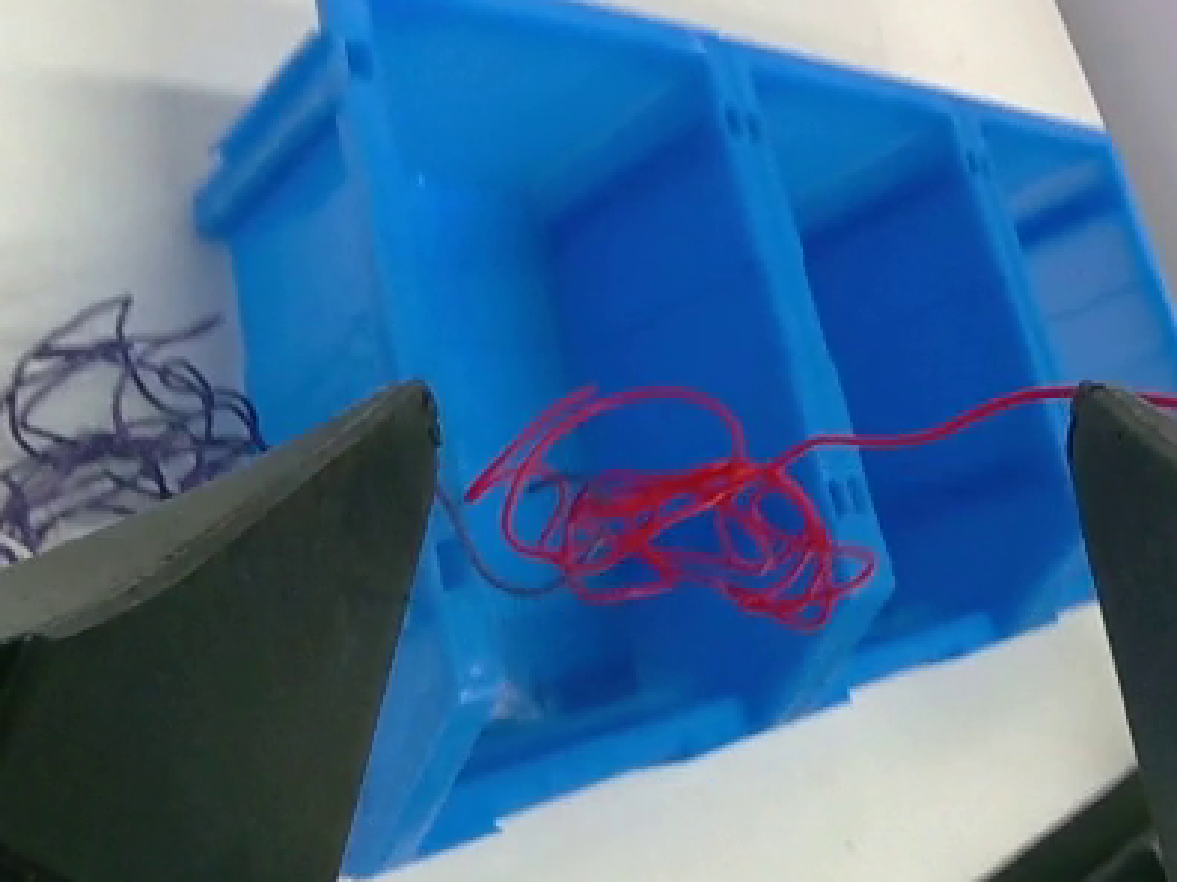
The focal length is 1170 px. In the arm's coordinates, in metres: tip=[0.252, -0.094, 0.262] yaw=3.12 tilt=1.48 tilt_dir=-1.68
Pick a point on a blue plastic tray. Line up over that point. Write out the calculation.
Blue plastic tray: pixel (512, 197)
Spot straight below the gripper: (88, 707)
Error right in the image ≈ 0.098 m
Error up in the image ≈ 0.207 m
Image right, in the arm's axes = (cos(yaw), sin(yaw)) = (cos(3.12), sin(3.12)) = (-1.000, 0.022)
Image up, in the arm's axes = (-sin(yaw), cos(yaw)) = (-0.022, -1.000)
Move = error right × image right + error up × image up = 0.098 × (-1.000, 0.022) + 0.207 × (-0.022, -1.000) = (-0.103, -0.205) m
New position = tip + move = (0.252, -0.094) + (-0.103, -0.205) = (0.149, -0.299) m
Length of the move = √((-0.103)² + (-0.205)²) = 0.229 m
Already lined up (within 0.02 m)? 0.229 ≥ 0.02, so no
